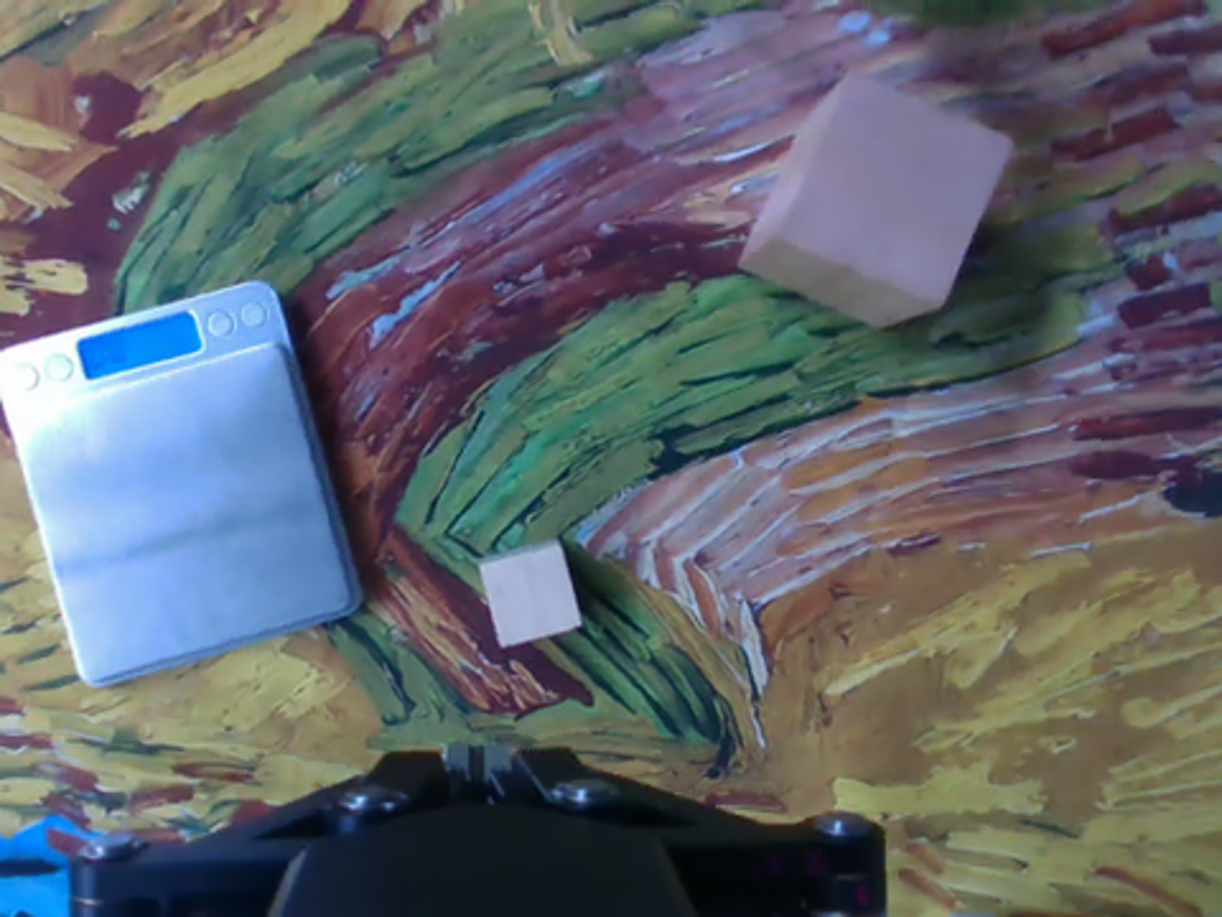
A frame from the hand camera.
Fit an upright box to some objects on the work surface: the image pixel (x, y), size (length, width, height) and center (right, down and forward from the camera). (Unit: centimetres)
small wooden cube: [874, 210]; [6.5, 6.3, 5.9]; [8.4, -8.5, 40.8] cm

